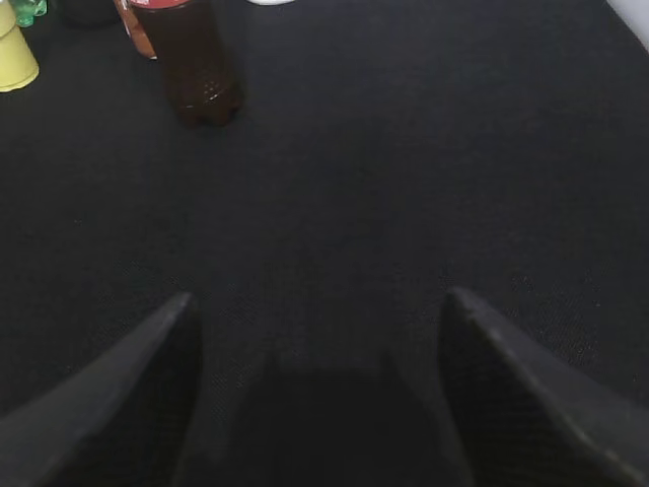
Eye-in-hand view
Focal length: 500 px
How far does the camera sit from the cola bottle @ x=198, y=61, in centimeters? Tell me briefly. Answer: Maybe 34.6 centimeters.
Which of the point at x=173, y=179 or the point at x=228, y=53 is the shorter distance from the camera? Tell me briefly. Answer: Looks like the point at x=173, y=179.
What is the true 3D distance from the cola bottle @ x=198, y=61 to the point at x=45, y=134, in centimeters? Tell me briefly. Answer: Around 14.4 centimeters, point to point.
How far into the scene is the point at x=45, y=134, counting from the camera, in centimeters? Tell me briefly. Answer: The depth is 39.1 centimeters.
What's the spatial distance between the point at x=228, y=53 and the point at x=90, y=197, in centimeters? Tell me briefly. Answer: Roughly 18.0 centimeters in a straight line.
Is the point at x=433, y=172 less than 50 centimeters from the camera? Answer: Yes
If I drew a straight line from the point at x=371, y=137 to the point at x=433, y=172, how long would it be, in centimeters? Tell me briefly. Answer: My estimate is 5.4 centimeters.
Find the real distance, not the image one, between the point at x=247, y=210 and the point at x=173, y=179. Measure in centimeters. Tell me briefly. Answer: 6.4 centimeters
